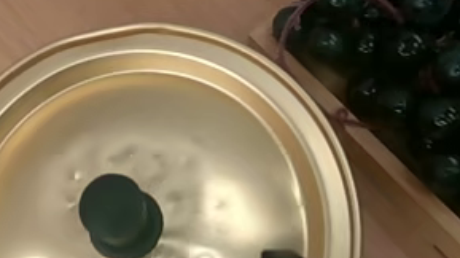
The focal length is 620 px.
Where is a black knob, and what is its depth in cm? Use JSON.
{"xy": [120, 215], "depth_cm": 20.8}
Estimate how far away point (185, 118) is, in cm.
24.7
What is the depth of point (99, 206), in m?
0.210
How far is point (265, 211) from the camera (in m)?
0.228
